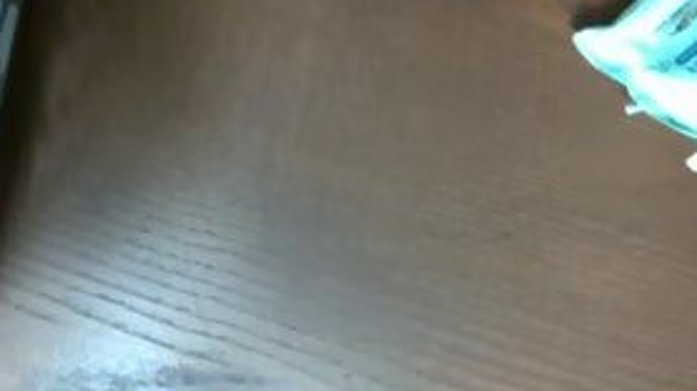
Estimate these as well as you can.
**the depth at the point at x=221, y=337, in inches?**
14 in.

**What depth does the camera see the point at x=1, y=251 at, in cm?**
34 cm.

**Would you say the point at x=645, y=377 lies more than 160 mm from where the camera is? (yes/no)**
Yes.

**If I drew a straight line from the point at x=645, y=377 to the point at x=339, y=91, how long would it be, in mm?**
197 mm.

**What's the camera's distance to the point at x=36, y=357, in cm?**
35 cm.

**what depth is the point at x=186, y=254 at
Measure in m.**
0.35 m.

